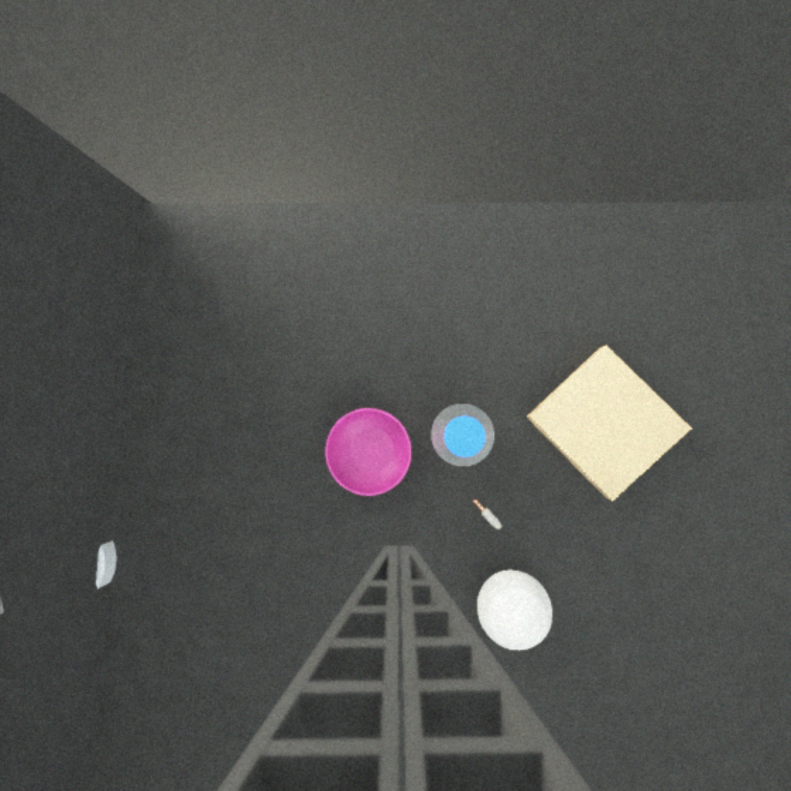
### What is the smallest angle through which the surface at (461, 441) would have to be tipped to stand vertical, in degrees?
90°

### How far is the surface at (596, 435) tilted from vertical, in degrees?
90°

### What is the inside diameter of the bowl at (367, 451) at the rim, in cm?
8.1 cm

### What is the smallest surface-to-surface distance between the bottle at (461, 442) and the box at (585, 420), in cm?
4.3 cm

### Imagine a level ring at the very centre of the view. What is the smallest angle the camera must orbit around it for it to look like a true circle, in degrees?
7°

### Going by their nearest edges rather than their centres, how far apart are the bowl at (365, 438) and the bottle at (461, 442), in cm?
2.3 cm

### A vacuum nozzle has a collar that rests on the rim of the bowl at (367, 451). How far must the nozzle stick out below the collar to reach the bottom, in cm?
2.4 cm

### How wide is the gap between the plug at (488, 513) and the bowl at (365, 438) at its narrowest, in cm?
7.5 cm

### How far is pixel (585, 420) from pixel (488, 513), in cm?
13.0 cm

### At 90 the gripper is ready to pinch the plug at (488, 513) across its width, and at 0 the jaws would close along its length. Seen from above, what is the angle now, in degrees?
49°

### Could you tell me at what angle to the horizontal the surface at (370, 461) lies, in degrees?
0°

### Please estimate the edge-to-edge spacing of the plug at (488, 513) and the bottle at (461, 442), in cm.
4.3 cm

